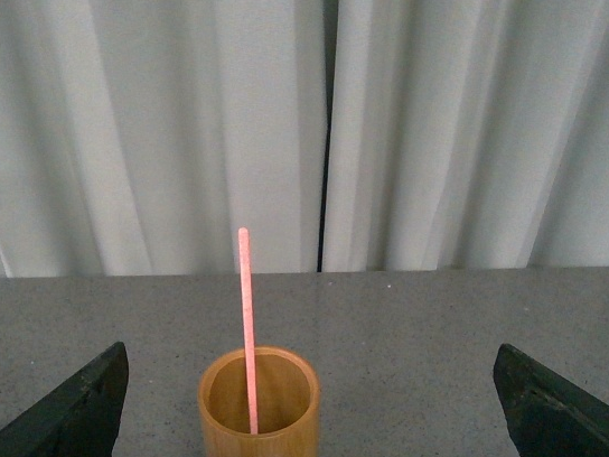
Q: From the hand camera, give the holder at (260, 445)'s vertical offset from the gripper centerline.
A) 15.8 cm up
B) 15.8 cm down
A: B
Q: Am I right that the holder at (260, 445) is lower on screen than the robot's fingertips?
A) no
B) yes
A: B
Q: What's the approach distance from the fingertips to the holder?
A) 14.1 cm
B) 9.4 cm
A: B
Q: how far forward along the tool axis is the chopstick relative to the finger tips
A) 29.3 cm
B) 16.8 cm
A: B
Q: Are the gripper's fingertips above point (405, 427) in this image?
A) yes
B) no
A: A
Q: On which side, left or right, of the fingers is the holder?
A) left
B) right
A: A
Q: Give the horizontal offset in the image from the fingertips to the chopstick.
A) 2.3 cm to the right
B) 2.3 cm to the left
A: B
